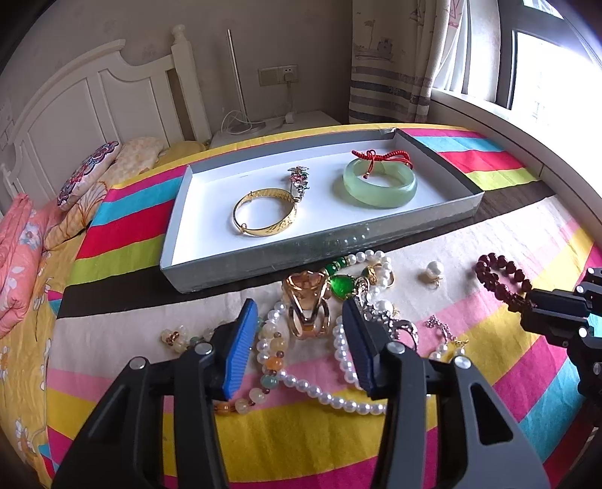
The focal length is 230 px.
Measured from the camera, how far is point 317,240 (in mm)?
155

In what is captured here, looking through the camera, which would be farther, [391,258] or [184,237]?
[184,237]

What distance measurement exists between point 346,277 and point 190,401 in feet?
0.42

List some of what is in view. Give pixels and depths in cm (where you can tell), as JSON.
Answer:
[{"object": "gold scarf ring", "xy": [307, 305]}, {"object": "gold bangle", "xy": [265, 216]}, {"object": "jewelled brooch", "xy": [298, 179], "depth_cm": 23.0}, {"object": "white headboard", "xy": [94, 101]}, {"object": "stone bead bracelet", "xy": [274, 363]}, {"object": "grey tray", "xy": [263, 259], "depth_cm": 15.5}]

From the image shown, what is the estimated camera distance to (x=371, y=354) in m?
0.08

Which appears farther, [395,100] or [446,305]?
[395,100]

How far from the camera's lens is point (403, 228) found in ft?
0.56

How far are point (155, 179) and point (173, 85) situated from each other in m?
0.75

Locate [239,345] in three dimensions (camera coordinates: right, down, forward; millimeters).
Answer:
(-24, 38, 83)

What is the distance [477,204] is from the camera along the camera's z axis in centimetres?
18.0

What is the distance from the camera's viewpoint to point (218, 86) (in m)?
0.79

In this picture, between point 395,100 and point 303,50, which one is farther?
point 303,50

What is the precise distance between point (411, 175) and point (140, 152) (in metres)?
0.95

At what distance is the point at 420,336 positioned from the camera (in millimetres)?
126

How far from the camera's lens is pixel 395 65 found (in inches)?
22.42

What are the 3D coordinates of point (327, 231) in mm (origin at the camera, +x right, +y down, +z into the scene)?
(18, -11, 151)

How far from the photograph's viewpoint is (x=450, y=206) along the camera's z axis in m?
0.17

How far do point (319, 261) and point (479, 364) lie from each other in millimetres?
141
